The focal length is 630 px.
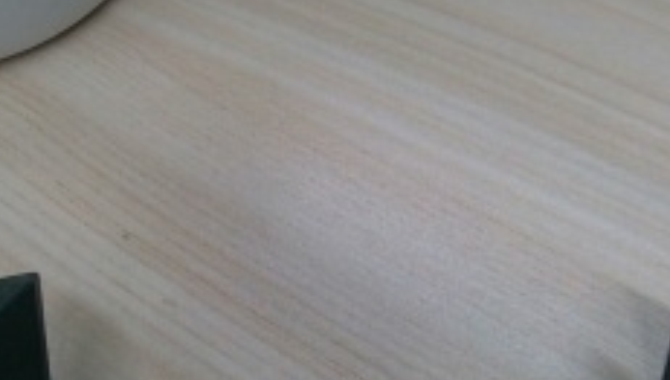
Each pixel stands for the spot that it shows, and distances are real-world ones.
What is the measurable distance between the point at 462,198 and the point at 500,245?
0.011 meters

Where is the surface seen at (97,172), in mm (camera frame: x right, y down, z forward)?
(-44, -3, 114)

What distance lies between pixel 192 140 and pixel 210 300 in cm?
3.3

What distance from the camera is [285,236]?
0.110 m

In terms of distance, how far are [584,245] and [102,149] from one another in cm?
8.9

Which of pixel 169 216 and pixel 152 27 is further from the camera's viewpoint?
pixel 152 27

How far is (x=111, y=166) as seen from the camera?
0.376 feet

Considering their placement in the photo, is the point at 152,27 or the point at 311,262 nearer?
the point at 311,262

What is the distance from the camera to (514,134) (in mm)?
125

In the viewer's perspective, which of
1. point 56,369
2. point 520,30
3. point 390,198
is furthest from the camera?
point 520,30

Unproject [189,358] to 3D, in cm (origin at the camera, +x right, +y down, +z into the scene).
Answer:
(-2.3, 2.7, 9.7)

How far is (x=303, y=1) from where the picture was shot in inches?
5.51

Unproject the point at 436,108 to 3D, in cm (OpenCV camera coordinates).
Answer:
(2.0, -1.6, 12.7)

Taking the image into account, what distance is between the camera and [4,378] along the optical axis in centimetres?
6.7

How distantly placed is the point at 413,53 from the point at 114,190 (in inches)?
2.59

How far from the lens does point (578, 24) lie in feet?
0.464

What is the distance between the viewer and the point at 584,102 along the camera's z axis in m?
0.130

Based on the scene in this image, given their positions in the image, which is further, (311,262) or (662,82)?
(662,82)

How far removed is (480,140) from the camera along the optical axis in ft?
0.405

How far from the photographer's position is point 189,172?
4.53 inches

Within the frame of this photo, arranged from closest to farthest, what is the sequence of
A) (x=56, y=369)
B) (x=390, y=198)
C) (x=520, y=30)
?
(x=56, y=369), (x=390, y=198), (x=520, y=30)

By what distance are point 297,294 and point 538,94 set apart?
0.211 feet
